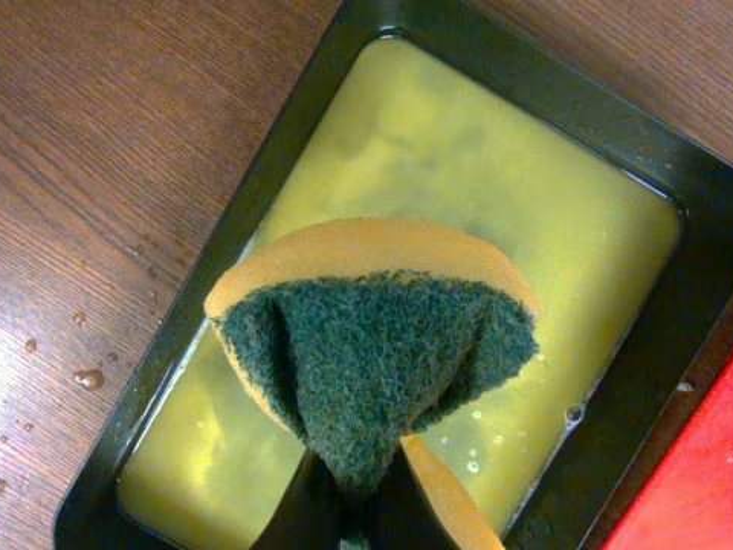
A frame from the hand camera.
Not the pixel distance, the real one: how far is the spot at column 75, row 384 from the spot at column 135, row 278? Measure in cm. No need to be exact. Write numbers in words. six centimetres
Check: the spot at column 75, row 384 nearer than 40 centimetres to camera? yep
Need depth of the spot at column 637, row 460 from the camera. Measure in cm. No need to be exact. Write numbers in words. twenty-four centimetres
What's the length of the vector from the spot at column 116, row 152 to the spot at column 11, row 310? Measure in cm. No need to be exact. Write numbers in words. nine centimetres
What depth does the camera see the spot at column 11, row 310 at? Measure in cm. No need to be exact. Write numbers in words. twenty-three centimetres
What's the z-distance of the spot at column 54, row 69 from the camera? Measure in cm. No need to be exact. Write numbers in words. twenty-three centimetres
